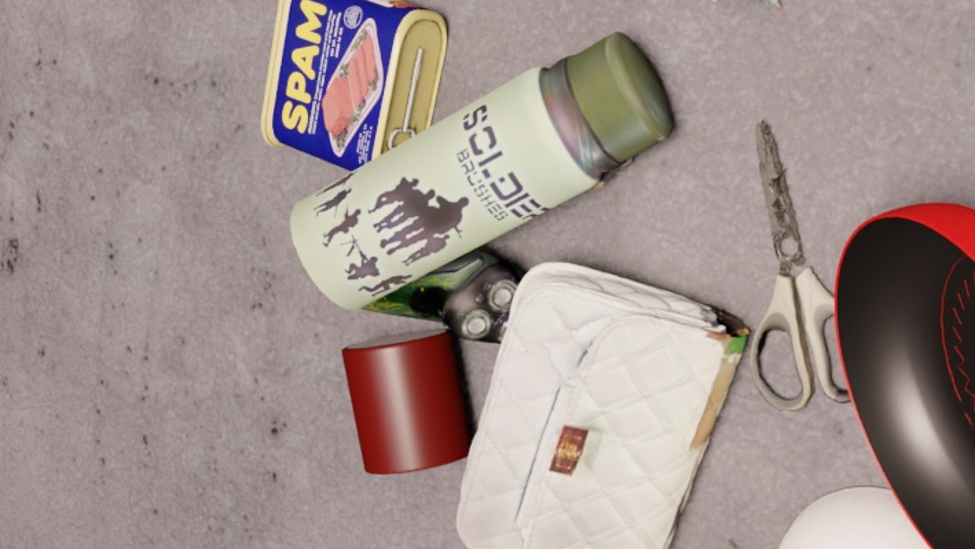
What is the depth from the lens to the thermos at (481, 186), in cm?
74.8
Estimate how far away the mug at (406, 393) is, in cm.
84.6
